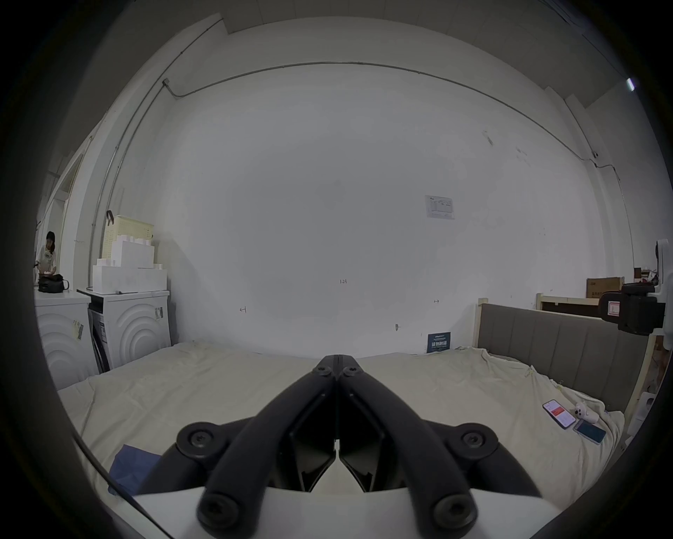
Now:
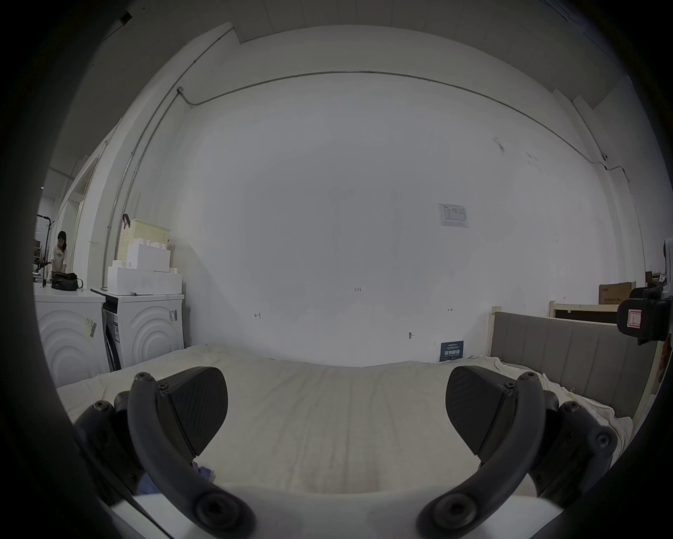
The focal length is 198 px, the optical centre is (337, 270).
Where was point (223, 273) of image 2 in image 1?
[208, 268]
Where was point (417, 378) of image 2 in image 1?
[404, 370]
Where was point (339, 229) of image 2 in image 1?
[324, 221]
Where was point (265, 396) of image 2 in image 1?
[252, 392]
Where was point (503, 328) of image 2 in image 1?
[490, 320]
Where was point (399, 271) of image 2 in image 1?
[385, 263]
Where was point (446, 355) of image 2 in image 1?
[433, 346]
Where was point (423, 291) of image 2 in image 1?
[409, 283]
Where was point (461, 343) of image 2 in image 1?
[448, 335]
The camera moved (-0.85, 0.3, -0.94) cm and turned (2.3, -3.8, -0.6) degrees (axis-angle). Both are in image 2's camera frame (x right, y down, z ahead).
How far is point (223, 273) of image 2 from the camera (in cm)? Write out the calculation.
Match in image 1: (208, 268)
Lens distortion: too large to triangulate
Estimated depth ≈ 125.3 cm
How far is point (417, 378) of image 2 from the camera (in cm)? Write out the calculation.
Match in image 1: (404, 370)
Lens distortion: too large to triangulate
Estimated depth ≈ 85.6 cm
